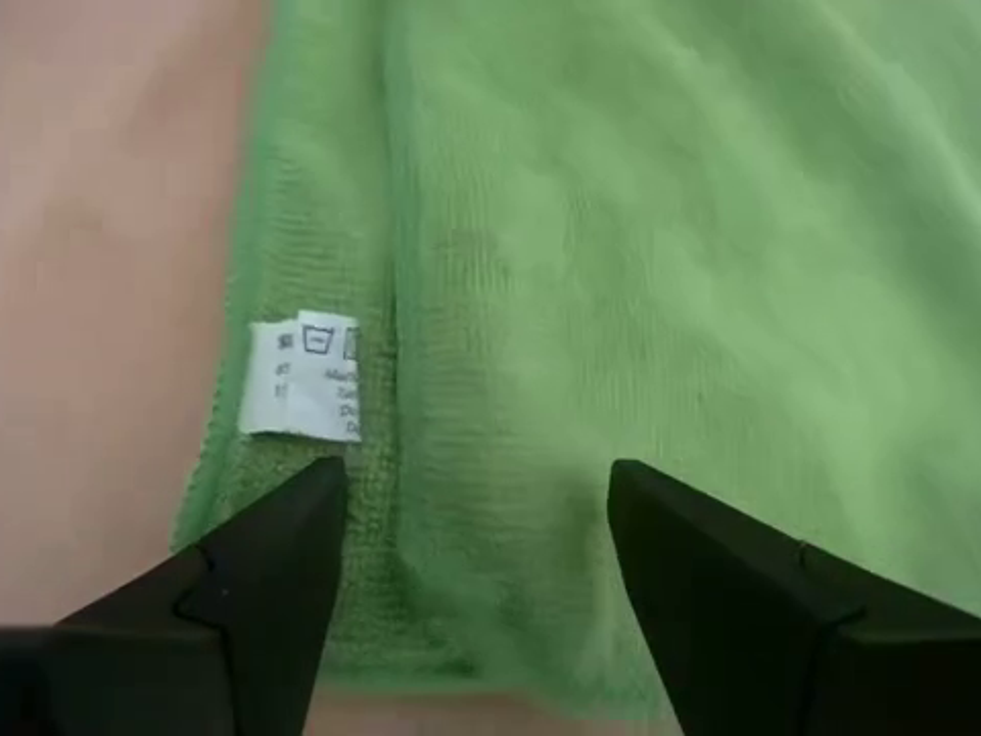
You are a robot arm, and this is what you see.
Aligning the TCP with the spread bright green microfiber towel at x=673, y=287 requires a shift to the right.
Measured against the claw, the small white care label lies left.
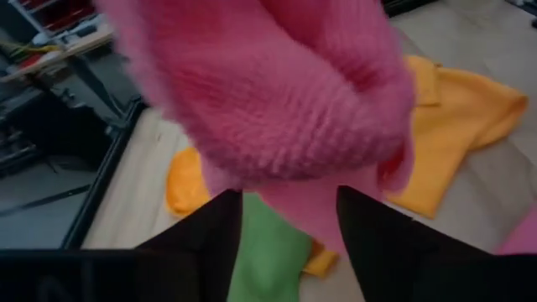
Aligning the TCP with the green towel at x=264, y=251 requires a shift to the left.
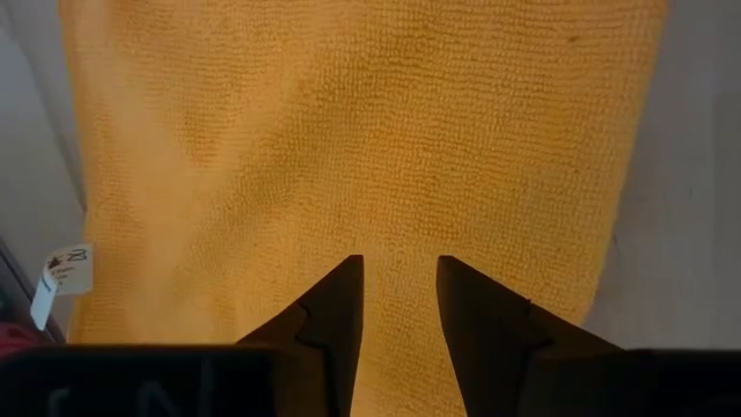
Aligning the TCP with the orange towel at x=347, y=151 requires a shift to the left.
